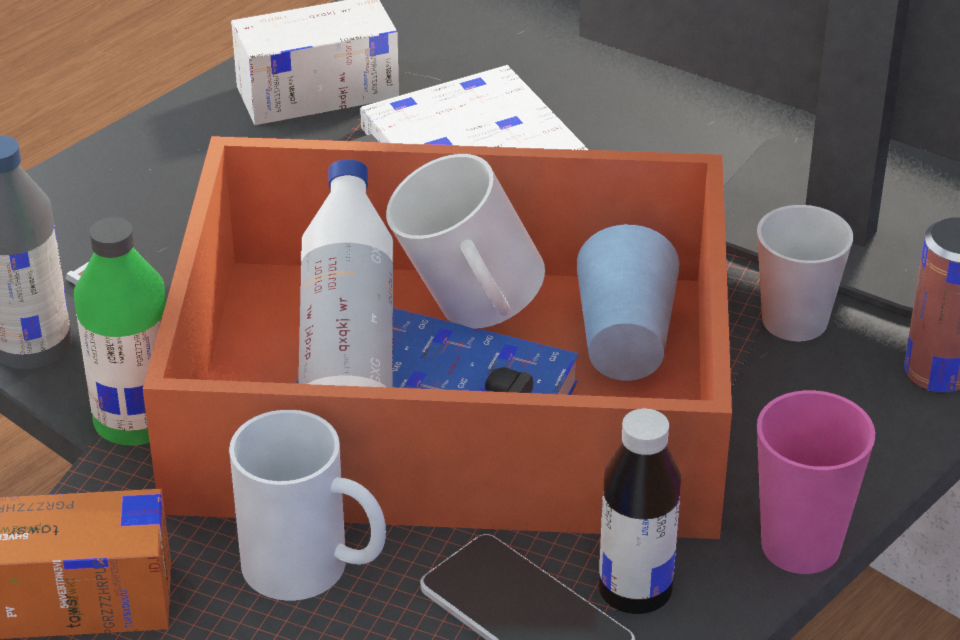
Estimate depth: the mug at pixel (471, 253).
Answer:
About 1.6 m
What's the camera's distance to the bottle at pixel (640, 517)?
Answer:
About 1.4 m
What's the camera depth reading for the plug at pixel (509, 381)?
Answer:
About 1.6 m
camera to the cup at pixel (627, 299) distance pls
Answer:
About 1.7 m
Tell me the distance between the plug at pixel (509, 381) and the cup at pixel (627, 299).
Answer:
About 0.1 m
